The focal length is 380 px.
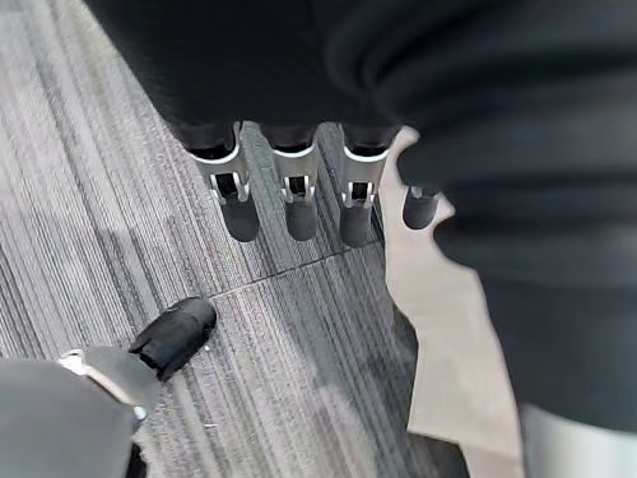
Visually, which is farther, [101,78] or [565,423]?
[101,78]

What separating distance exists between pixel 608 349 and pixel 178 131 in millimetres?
104

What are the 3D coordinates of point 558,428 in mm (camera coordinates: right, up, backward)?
(39, -31, -62)

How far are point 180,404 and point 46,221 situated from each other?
1.007 feet

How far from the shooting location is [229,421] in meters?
0.528

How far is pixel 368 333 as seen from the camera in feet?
2.003

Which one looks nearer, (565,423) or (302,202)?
(565,423)

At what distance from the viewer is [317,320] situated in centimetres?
59.1

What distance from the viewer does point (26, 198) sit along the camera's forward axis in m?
0.508

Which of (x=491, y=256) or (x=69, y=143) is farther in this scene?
(x=69, y=143)

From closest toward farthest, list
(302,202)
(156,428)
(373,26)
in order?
(373,26) → (302,202) → (156,428)

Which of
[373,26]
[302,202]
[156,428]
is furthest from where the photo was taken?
[156,428]

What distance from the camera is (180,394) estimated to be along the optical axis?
0.517 m

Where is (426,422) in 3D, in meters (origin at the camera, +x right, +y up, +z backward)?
(0.154, -0.264, -0.539)

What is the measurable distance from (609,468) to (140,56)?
0.105 meters

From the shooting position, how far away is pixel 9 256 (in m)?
0.491

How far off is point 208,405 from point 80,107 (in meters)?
0.453

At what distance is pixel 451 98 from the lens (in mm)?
58

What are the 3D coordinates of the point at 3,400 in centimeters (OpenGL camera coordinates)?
(-13.1, -6.7, -15.1)

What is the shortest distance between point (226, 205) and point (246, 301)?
427 mm

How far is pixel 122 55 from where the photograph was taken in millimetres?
77

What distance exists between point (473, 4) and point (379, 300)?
0.595 metres

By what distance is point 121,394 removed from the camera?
255 millimetres
